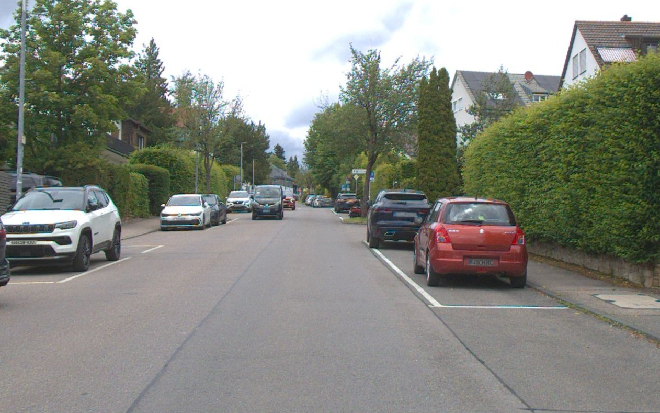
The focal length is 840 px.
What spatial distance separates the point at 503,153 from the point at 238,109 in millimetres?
26947

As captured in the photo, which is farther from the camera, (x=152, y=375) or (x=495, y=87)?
(x=495, y=87)

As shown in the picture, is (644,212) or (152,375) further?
(644,212)

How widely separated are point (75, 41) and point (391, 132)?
1727 cm

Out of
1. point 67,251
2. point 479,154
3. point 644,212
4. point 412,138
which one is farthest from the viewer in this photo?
point 412,138

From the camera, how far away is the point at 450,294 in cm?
1316

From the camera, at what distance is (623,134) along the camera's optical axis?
13858 mm

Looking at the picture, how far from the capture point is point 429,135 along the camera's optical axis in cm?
4234

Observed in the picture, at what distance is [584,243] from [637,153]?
2986 millimetres

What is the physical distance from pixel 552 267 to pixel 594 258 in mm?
851

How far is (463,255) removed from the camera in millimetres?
13985

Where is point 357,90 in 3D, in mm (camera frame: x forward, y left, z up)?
(45655, -1479, 5963)

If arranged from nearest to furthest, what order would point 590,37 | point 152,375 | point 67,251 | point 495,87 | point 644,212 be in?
point 152,375 < point 644,212 < point 67,251 < point 495,87 < point 590,37

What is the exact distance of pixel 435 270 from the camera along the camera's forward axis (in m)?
14.2

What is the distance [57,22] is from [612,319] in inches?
1148

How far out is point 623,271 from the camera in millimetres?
15463

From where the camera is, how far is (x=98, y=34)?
35862 mm

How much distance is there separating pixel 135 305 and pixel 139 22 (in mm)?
26994

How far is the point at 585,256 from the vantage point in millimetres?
17598

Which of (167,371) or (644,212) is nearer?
(167,371)

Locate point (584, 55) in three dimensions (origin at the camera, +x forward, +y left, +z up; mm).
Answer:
(52171, -15874, 8943)

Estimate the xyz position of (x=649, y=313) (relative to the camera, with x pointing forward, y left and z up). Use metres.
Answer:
(11.00, -4.18, -1.34)

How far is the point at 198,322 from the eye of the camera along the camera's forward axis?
10.1 m
